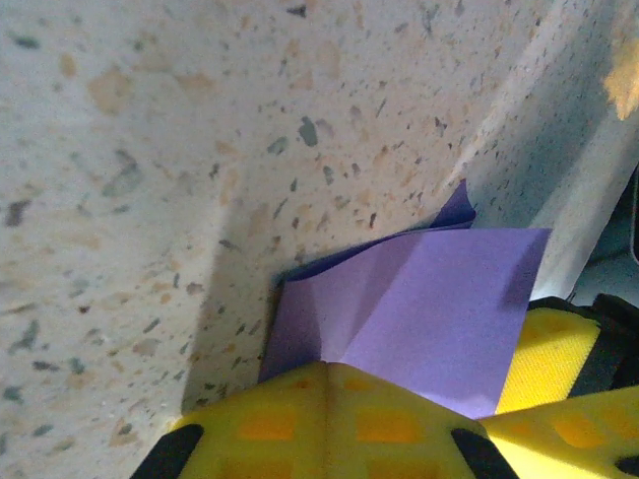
Find how much deeper point 400,334 is than point 312,243 in this image. 3.9 cm
Determine the distance from point 312,243 to point 626,124. 32.1 cm
Kindly provide the distance between point 618,346 and point 383,439. 12.8 cm
Measure the straight-line distance from point 400,334 to point 603,165. 27.2 cm
From where this photo was taken, how far away is point 383,439? 6.1 cm
Is point 632,114 further back in the scene than point 618,346? Yep
Tell me how far into the scene point 603,165 sits, measured from the camera. 28.9 cm
